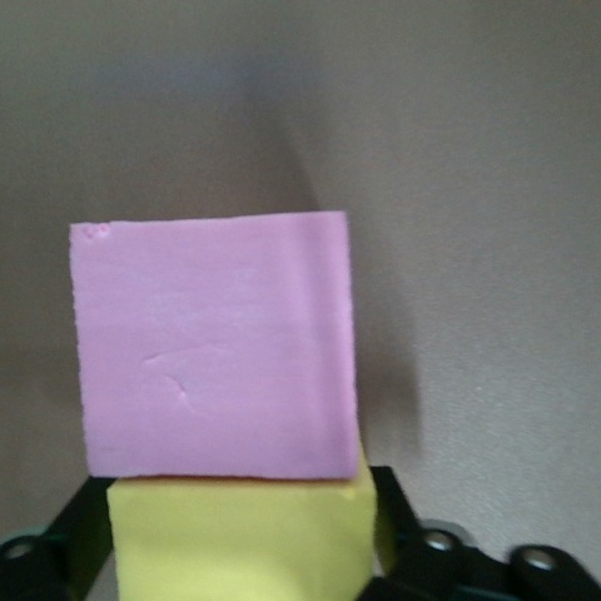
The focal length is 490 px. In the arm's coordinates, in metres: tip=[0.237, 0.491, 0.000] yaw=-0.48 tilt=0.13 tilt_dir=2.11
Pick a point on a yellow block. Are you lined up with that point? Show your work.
Yellow block: at (242, 537)
Going straight down, the gripper lands at: (244, 478)
Gap right in the picture: about 0.008 m
Gap up in the picture: about 0.008 m, ignoring height (the point only appears below the landing spot because of the viewpoint)
Picture right, in the arm's axes = (cos(yaw), sin(yaw)) = (cos(-0.48), sin(-0.48)) = (0.887, -0.462)
Picture up, in the arm's axes = (-sin(yaw), cos(yaw)) = (0.462, 0.887)
Move = gap right * picture right + gap up * picture up = 0.008 * (0.887, -0.462) + 0.008 * (0.462, 0.887) = (0.011, 0.003) m
Target = tip + move = (0.237, 0.491) + (0.011, 0.003) = (0.248, 0.494) m
Distance to move = sqrt(0.011^2 + 0.003^2) = 0.011 m
Lined up (within 0.02 m)? 0.011 < 0.02, so yes
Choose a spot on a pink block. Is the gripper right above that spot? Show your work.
Pink block: at (213, 348)
Going straight down, the gripper lands at: (244, 478)
Gap right in the picture: about 0.003 m
Gap up in the picture: about 0.052 m
Picture right, in the arm's axes = (cos(yaw), sin(yaw)) = (cos(-0.48), sin(-0.48)) = (0.887, -0.462)
Picture up, in the arm's axes = (-sin(yaw), cos(yaw)) = (0.462, 0.887)
Move = gap right * picture right + gap up * picture up = 0.003 * (0.887, -0.462) + 0.052 * (0.462, 0.887) = (0.027, 0.045) m
Target = tip + move = (0.237, 0.491) + (0.027, 0.045) = (0.264, 0.536) m
Distance to move = sqrt(0.027^2 + 0.045^2) = 0.052 m
Lined up (within 0.02 m)? 0.052 >= 0.02, so no
